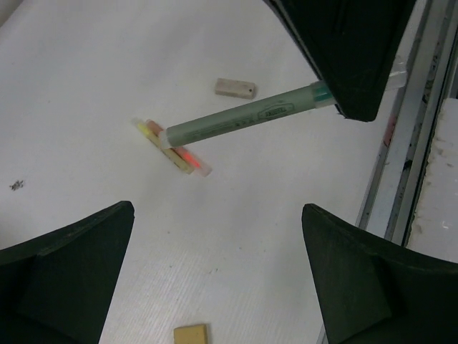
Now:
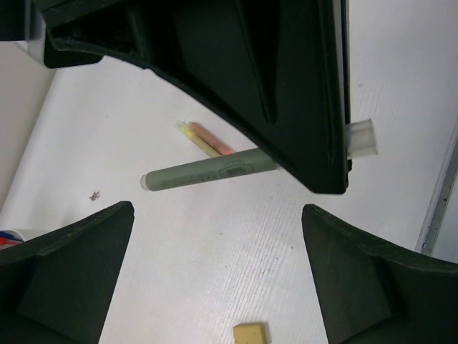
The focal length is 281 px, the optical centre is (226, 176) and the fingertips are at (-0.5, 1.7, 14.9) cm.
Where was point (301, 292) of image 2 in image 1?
[246, 292]
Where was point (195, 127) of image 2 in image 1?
[154, 126]
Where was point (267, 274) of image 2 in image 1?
[213, 274]
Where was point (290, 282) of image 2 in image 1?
[236, 282]
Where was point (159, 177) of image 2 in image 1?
[185, 129]
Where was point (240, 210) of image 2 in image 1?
[191, 210]
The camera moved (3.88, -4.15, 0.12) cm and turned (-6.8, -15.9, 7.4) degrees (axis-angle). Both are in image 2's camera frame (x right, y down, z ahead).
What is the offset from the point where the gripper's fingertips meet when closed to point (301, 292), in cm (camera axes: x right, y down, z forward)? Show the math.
Same point in image 1: (246, 292)
Lens distortion: small
Corrected for the turn = (246, 292) rotated by (6.8, 15.9, -7.4) degrees = (339, 252)
Parallax in y = 252 - 292 = -40 px
Pixels from centre = 252 - 176 = 76 px
Depth = (focal length * move down - pixels from centre * move ahead) / parallax = (281 * (-4.15) - 76 * 0.12) / (-40) = (-1166.15 - 9.12) / (-40) = -1175.27 / (-40) = 29.4 cm
Right of the camera = (x - centre x) * depth / focal length = (301 - 226) * 29.4 / 281 = 7.8 cm
Down from the camera = (y - centre y) * depth / focal length = (292 - 176) * 29.4 / 281 = 12.1 cm
Offset = (right, down, depth) - fingertips = (7.8, 12.1, 29.4) - (-0.5, 1.7, 14.9) = (8.3, 10.4, 14.5) cm
Between the fingers? no
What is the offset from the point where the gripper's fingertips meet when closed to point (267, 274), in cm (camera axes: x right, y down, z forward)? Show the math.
Same point in image 1: (213, 274)
Lens distortion: small
Corrected for the turn = (213, 274) rotated by (6.8, 15.9, -7.4) degrees = (302, 236)
Parallax in y = 236 - 274 = -38 px
Pixels from centre = 236 - 176 = 60 px
Depth = (focal length * move down - pixels from centre * move ahead) / parallax = (281 * (-4.15) - 60 * 0.12) / (-38) = (-1166.15 - 7.2) / (-38) = -1173.35 / (-38) = 30.9 cm
Right of the camera = (x - centre x) * depth / focal length = (267 - 226) * 30.9 / 281 = 4.5 cm
Down from the camera = (y - centre y) * depth / focal length = (274 - 176) * 30.9 / 281 = 10.8 cm
Offset = (right, down, depth) - fingertips = (4.5, 10.8, 30.9) - (-0.5, 1.7, 14.9) = (5.0, 9.1, 16.0) cm
Between the fingers? no
